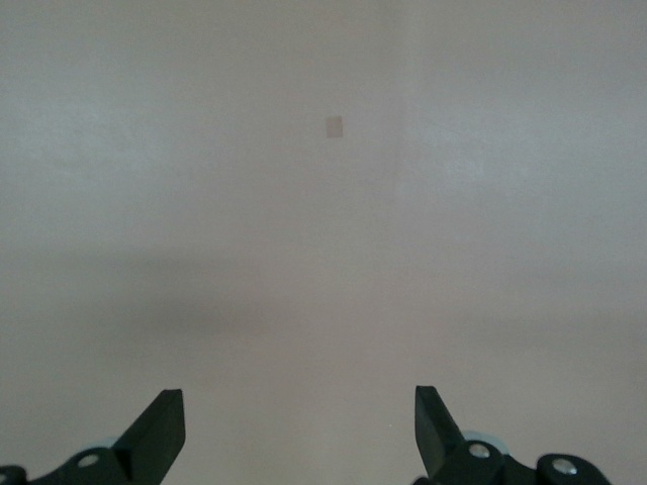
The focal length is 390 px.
**Question:** Hey, which is nearer the camera, the spot at pixel x=172, y=424 or the spot at pixel x=321, y=346?
**Answer:** spot at pixel x=172, y=424

**Question:** Please report the distance between the lens and the spot at pixel x=93, y=188. Give it in millimetres. Digits only.
**Answer:** 567

**Question:** Along the viewing direction, how far away is the spot at pixel x=188, y=70 (millimetres)? Digits only.
**Answer:** 547

**Question:** What's the range from the camera to the spot at pixel x=615, y=138 (millimetres)? Digits only.
**Answer:** 572

**Question:** depth from camera for the spot at pixel x=626, y=344
Give it in millimetres. Digits only.
**Answer:** 619

**Question:** Please report the distance between the lens and the spot at pixel x=282, y=255. Give it in millimetres. Digits only.
**Answer:** 587

**Question:** How much is the distance from the spot at pixel x=626, y=344 to the spot at pixel x=282, y=255 (millimetres)? Digits only.
**Answer:** 563

